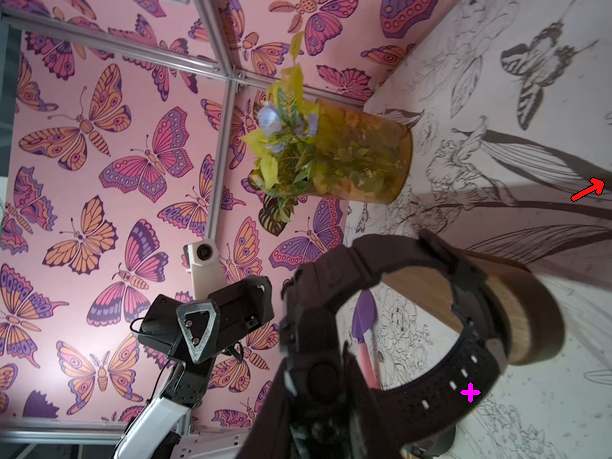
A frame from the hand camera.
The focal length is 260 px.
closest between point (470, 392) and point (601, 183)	Point (470, 392).
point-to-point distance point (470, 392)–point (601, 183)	18 cm.
